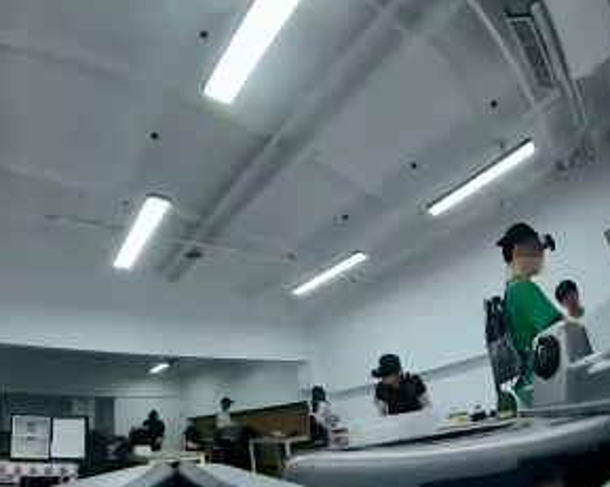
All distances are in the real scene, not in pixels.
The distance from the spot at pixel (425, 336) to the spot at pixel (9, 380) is 6.89 m.
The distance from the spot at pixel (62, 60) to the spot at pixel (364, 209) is 3.55 m.
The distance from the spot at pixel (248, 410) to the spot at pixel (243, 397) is 0.26 m.
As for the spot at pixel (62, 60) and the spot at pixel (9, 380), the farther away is the spot at pixel (9, 380).
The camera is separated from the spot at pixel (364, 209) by 4.24 m.
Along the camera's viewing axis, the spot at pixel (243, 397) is 5.48 m out.
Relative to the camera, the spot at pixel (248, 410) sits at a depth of 5.42 m.
